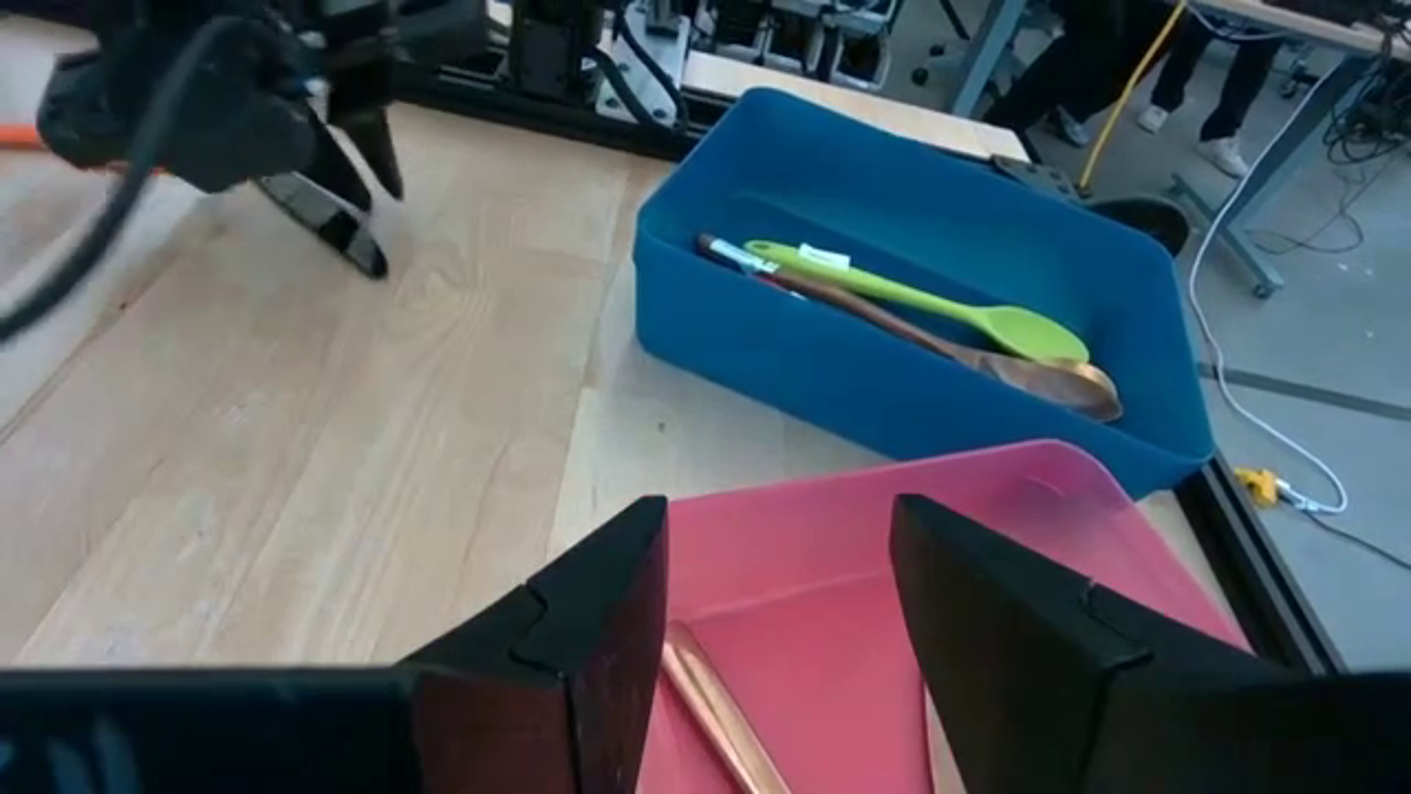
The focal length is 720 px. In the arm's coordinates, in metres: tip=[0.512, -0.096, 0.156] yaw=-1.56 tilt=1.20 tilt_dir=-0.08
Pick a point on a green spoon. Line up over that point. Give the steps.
Green spoon: at (1030, 334)
Where the gripper would land: below the image
Offset right in the image ~ 0.198 m
Offset up in the image ~ 0.248 m
Image right, in the arm's axes = (cos(yaw), sin(yaw)) = (cos(-1.56), sin(-1.56)) = (0.011, -1.000)
Image up, in the arm's axes = (-sin(yaw), cos(yaw)) = (1.000, 0.011)
Move = offset right * image right + offset up * image up = 0.198 * (0.011, -1.000) + 0.248 * (1.000, 0.011) = (0.250, -0.195) m
New position = tip + move = (0.512, -0.096) + (0.250, -0.195) = (0.762, -0.291) m
Length of the move = sqrt(0.250**2 + (-0.195)**2) = 0.317 m
Lined up before moving (within 0.02 m)? 0.317 >= 0.02, so no
